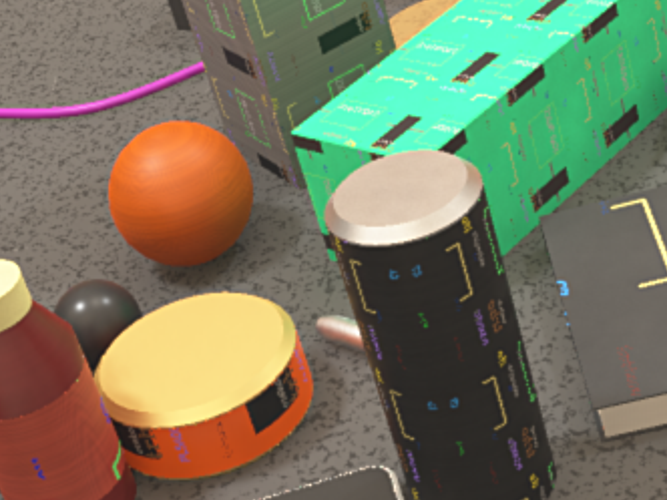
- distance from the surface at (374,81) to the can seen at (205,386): 174 millimetres.
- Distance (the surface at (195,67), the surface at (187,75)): 6 millimetres.
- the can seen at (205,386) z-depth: 716 millimetres.
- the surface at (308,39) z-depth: 863 millimetres.
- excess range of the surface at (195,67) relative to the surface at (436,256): 431 millimetres.
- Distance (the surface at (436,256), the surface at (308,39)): 293 millimetres.
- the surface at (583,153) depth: 827 millimetres.
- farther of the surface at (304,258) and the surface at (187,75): The surface at (187,75).
